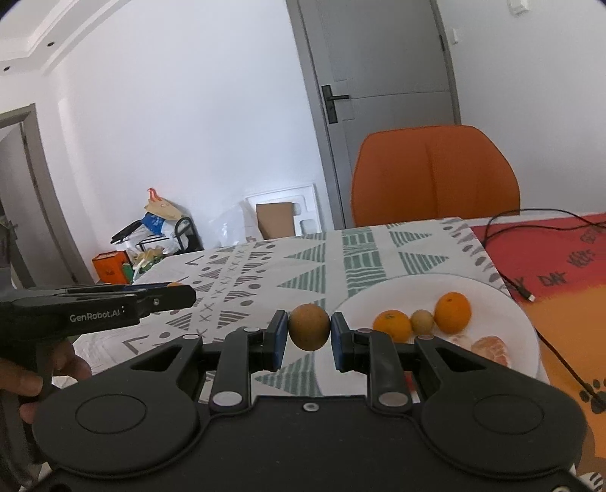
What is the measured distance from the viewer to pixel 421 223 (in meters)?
0.51

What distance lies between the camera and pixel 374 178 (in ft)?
2.29

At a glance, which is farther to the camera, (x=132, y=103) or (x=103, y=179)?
(x=103, y=179)

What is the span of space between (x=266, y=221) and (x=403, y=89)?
1.19 metres

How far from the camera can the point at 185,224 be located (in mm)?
1870

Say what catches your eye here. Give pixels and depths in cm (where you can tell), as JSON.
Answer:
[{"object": "brown kiwi", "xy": [309, 326], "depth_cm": 12.3}, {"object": "red mat", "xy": [561, 265]}, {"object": "small kiwi", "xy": [422, 321], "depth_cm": 25.9}]

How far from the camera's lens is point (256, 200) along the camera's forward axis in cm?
181.0

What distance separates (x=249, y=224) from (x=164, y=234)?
2.039 feet

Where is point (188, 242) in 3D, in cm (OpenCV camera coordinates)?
(-88.0, -5.6, 189.0)

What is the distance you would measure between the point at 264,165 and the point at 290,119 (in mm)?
334

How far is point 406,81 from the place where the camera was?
4.450ft

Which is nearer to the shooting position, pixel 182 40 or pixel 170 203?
pixel 182 40

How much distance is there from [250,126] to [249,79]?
1.020ft

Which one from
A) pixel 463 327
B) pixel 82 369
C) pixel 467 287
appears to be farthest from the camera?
pixel 467 287

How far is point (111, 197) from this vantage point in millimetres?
1950

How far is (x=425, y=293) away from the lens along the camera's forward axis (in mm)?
294

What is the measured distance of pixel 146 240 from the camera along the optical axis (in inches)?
73.71

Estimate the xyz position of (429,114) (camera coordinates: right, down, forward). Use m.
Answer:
(0.692, -0.801, 1.428)
